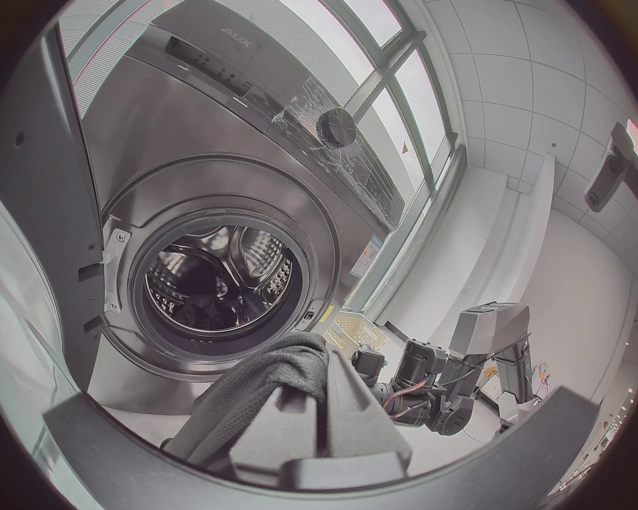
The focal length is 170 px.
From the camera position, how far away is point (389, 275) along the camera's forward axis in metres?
2.082

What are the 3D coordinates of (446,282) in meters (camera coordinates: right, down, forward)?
(1.572, 0.336, 1.857)

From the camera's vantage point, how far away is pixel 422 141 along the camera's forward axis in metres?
1.466

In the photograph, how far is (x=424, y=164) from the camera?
1.693m

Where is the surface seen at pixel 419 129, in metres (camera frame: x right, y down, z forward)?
(1.012, -1.262, 1.368)

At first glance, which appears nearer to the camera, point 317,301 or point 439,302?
point 317,301

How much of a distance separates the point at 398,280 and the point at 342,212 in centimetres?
201.0

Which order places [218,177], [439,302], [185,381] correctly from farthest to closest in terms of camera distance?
[439,302] > [185,381] > [218,177]

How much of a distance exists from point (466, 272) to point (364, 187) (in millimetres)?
2268

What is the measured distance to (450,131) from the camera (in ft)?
5.633

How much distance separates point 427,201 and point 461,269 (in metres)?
0.960

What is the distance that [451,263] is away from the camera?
186.5 cm

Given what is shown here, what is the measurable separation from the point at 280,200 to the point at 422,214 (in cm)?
229.0

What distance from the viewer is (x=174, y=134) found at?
12.7 centimetres

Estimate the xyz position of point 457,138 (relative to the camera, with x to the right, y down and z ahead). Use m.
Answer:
(1.944, -1.619, 1.740)

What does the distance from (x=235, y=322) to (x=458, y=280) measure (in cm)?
235.8

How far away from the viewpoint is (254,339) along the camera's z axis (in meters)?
0.369

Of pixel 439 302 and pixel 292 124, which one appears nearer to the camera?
pixel 292 124

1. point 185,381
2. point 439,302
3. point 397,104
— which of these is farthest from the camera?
point 439,302

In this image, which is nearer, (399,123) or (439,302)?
(399,123)

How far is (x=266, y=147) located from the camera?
191 mm

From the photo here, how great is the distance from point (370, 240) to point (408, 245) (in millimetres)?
1927

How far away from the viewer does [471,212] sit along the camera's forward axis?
181.7 centimetres
